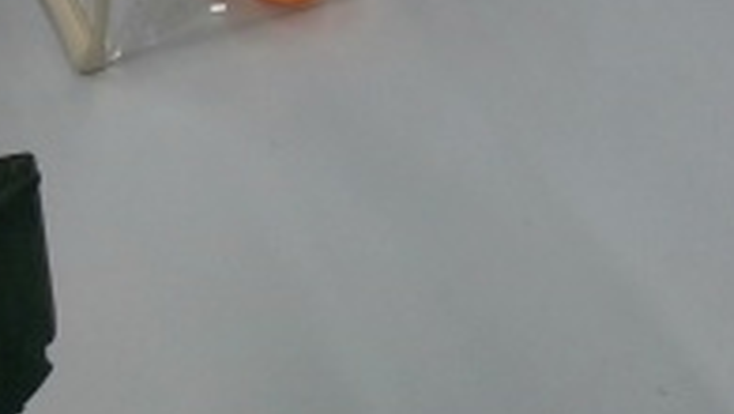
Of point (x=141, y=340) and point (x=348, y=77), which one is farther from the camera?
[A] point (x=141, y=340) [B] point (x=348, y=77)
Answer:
[B] point (x=348, y=77)
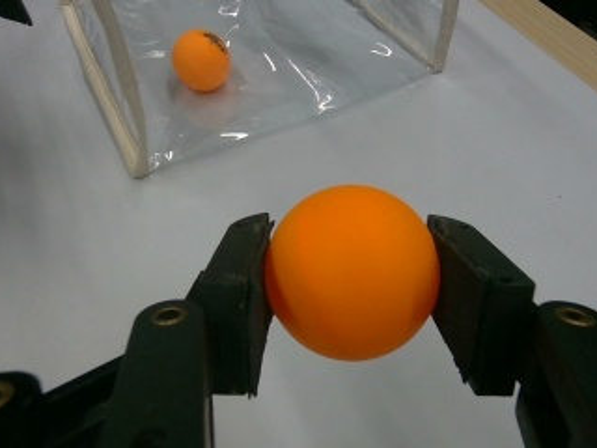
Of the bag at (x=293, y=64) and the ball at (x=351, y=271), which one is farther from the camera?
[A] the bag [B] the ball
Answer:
[A] the bag
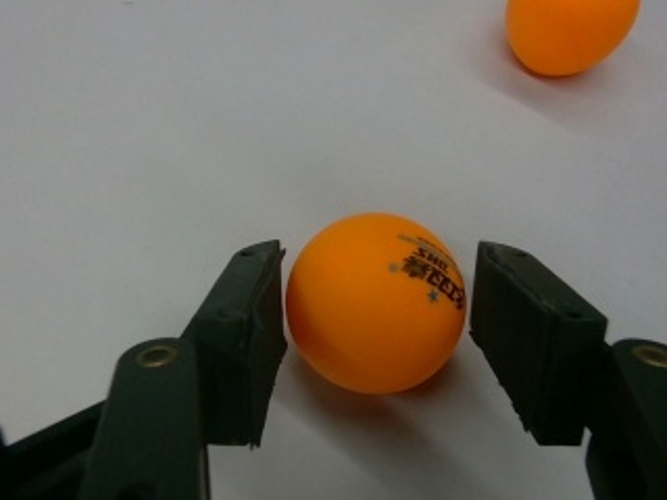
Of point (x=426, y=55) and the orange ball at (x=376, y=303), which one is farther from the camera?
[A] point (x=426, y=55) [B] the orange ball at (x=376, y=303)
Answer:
[A] point (x=426, y=55)
